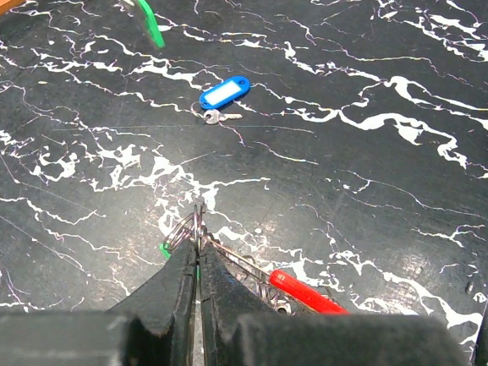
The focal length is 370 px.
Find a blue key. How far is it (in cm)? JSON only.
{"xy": [223, 91], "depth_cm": 32.0}
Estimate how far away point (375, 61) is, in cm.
31.7
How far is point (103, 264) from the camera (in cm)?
27.0
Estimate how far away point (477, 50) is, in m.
0.306
